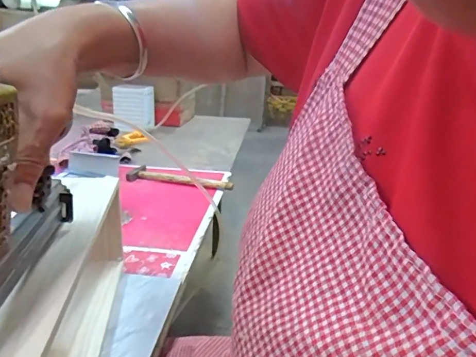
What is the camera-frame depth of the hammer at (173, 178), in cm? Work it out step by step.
Edge pixels: (126, 174), (233, 184)
Actual span parallel to the image plane ≈ 24.6 cm
Span in the image = √((233 - 126)² + (184 - 174)²) = 107 px
Focal length ≈ 400 px
Distance = focal length · actual span / span in the image = 400 · 24.6 / 107 = 92.0 cm
